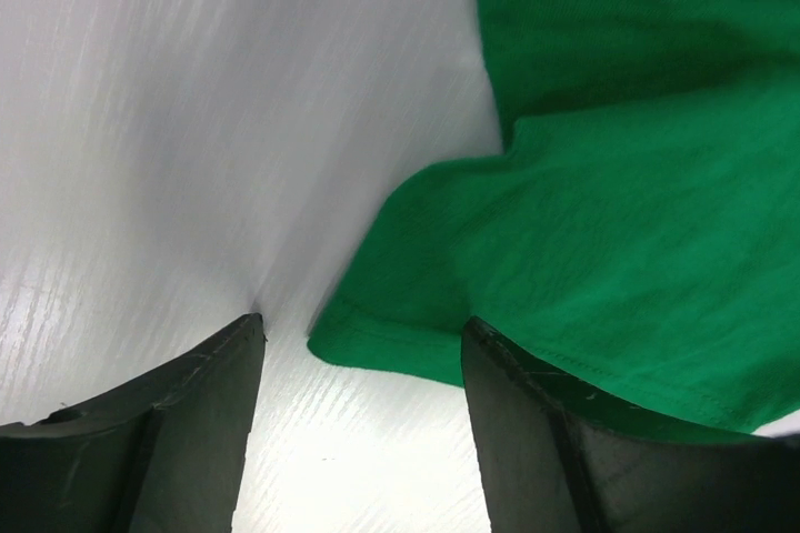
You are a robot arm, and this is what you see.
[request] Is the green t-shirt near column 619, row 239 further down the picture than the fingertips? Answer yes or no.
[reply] No.
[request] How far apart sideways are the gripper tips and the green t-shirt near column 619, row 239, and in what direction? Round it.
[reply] 8 centimeters right or so.
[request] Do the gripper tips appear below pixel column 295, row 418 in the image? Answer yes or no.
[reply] No.
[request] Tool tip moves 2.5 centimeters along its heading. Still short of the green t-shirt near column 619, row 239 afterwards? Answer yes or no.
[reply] No.
